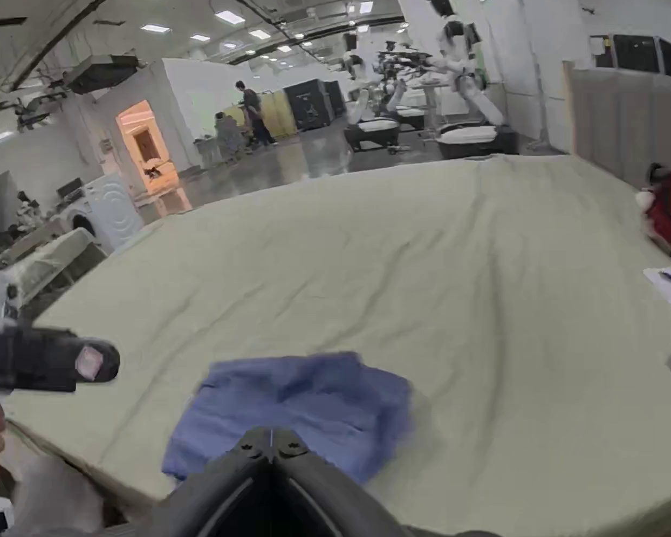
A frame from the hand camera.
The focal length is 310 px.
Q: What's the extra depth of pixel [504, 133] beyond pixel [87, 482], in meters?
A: 1.85
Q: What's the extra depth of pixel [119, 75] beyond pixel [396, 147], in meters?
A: 1.50
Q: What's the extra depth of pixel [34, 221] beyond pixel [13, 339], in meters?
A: 1.92
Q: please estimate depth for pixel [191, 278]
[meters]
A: 0.65
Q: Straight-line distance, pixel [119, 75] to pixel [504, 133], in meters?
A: 7.58
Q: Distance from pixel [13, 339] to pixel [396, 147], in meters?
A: 3.78
